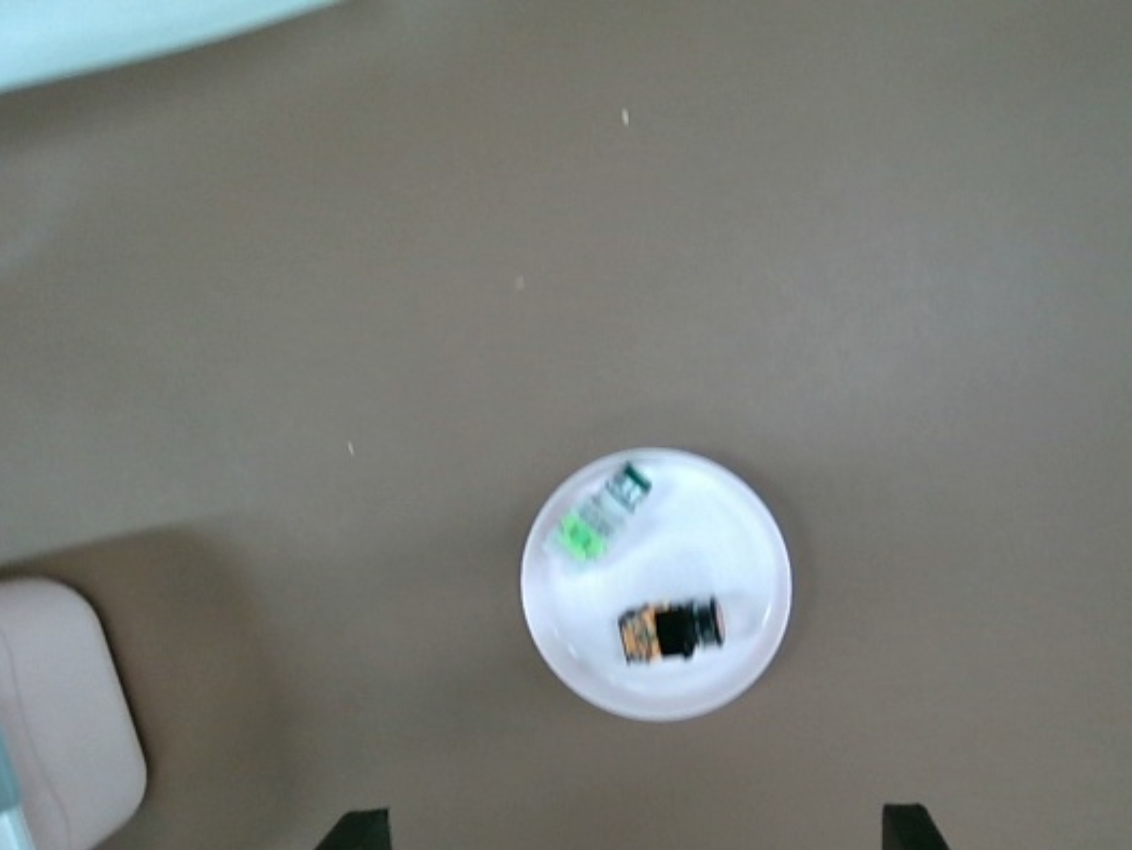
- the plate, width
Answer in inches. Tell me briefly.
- 7.3in or so.
